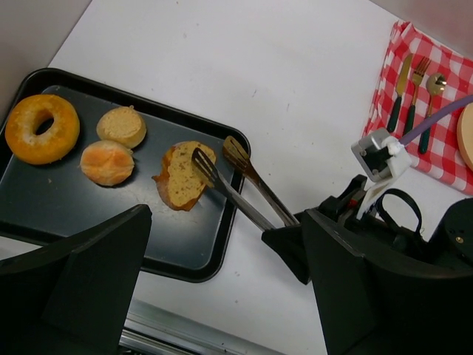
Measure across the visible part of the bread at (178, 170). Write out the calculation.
Real size ~ 7.1 cm
Opposite edges: (162, 162), (205, 185)
Size in the image = sqrt((205 - 162)**2 + (185 - 162)**2) = 49 px
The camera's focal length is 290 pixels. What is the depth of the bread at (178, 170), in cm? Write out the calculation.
Distance = focal length * real size / size in the image = 290 * 7.1 / 49 = 42.0 cm
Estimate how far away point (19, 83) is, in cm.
40.7
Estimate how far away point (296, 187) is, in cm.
48.8
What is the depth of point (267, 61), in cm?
51.9
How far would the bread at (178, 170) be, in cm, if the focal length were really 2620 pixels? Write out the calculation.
Distance = focal length * real size / size in the image = 2620 * 7.1 / 49 = 379.6 cm
